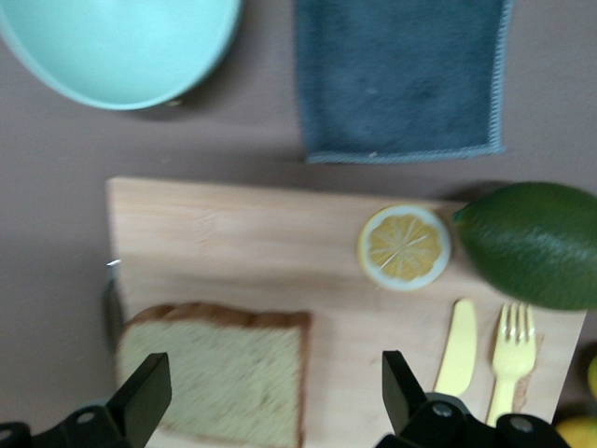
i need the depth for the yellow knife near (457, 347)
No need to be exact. It's roughly 25 cm from the lens.
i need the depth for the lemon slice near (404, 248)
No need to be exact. It's roughly 23 cm from the lens.
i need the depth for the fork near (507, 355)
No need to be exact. It's roughly 24 cm from the lens.
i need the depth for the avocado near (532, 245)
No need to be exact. It's roughly 17 cm from the lens.
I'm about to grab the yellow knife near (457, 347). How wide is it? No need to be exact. 2 cm or so.
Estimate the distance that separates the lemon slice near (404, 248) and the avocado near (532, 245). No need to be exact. Close to 8 cm.
